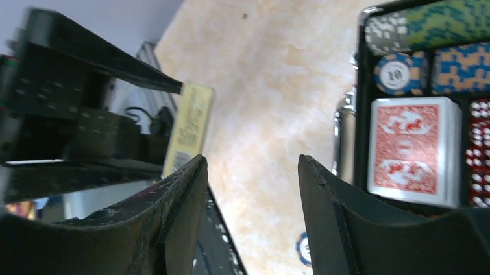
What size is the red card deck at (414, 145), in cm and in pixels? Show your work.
Real span ≈ 9.2 cm
Opposite edges: (413, 201), (415, 98)
Span in the image = sqrt((415 - 413)^2 + (201 - 98)^2) = 103 px
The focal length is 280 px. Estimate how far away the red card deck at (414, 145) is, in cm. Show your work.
Depth = focal length * real span / span in the image = 280 * 9.2 / 103 = 25.0 cm
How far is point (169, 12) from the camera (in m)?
0.656
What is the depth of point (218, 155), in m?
0.460
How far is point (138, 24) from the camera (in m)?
0.645
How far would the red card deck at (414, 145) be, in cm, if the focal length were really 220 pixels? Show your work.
Depth = focal length * real span / span in the image = 220 * 9.2 / 103 = 19.7 cm
